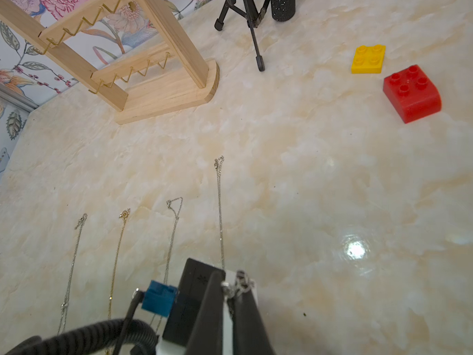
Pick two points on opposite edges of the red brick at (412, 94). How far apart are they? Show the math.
True size ≈ 5.2 cm
Edge pixels: (400, 70), (424, 117)
Size in the image = √((424 − 400)² + (117 − 70)²) = 53 px
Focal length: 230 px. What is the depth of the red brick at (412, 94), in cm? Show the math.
Depth = focal length × true size ÷ size in the image = 230 × 5.2 ÷ 53 = 22.6 cm
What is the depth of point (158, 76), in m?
0.484
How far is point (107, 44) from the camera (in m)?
0.652
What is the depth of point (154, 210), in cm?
35.3
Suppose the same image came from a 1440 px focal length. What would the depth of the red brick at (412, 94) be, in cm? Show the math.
Depth = focal length × true size ÷ size in the image = 1440 × 5.2 ÷ 53 = 141.3 cm
